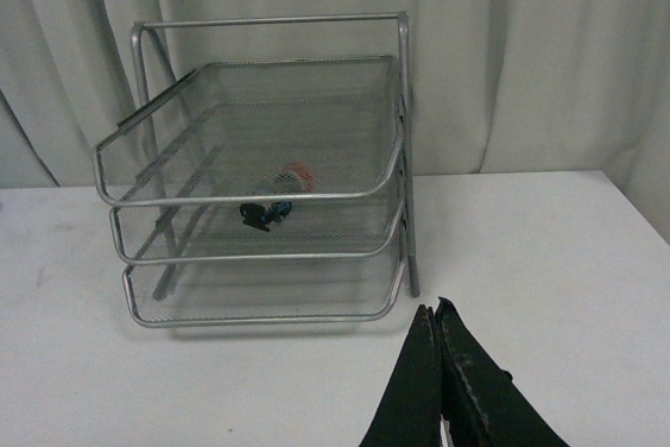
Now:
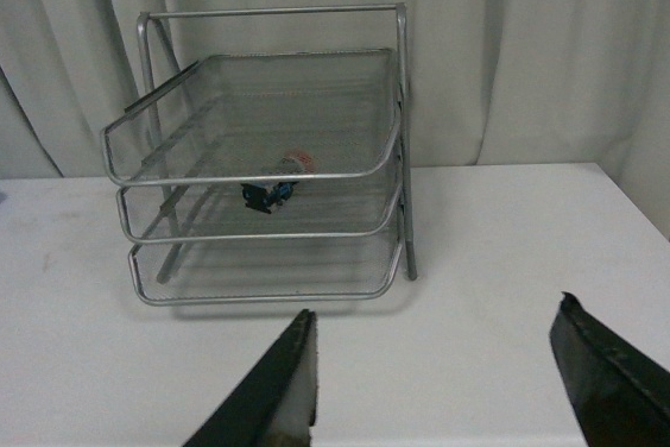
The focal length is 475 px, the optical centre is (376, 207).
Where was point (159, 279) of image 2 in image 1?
[156, 296]
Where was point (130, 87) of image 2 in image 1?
[125, 94]
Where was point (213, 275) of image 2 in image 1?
[210, 291]
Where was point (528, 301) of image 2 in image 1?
[534, 320]
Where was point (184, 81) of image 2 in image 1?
[180, 91]
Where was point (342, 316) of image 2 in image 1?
[343, 337]
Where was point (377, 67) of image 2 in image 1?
[378, 74]
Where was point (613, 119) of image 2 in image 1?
[620, 127]
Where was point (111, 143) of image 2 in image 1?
[103, 160]
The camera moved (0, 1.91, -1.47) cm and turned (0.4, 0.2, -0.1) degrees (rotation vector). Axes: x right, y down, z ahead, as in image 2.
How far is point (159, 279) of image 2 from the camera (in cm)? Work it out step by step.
Same point in image 1: (156, 296)
Lens distortion: small
With the camera's turn undone = (156, 296) rotated by (-0.4, -0.2, 0.1) degrees = (154, 299)
Parallax in y = 299 − 279 = 20 px
Pixels from centre = 299 − 207 = 92 px
Depth = (focal length × move down − pixels from centre × move ahead) ÷ parallax = (475 × 1.91 − 92 × (-1.47)) ÷ 20 = (907.25 − (-135.24)) ÷ 20 = 1042.49 ÷ 20 = 52.1 cm
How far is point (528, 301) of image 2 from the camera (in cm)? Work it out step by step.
Same point in image 1: (534, 320)
Lens distortion: small
With the camera's turn undone = (534, 320) rotated by (-0.4, -0.2, 0.1) degrees = (532, 324)
Parallax in y = 324 − 301 = 23 px
Pixels from centre = 324 − 207 = 117 px
Depth = (focal length × move down − pixels from centre × move ahead) ÷ parallax = (475 × 1.91 − 117 × (-1.47)) ÷ 23 = (907.25 − (-171.99)) ÷ 23 = 1079.24 ÷ 23 = 46.9 cm
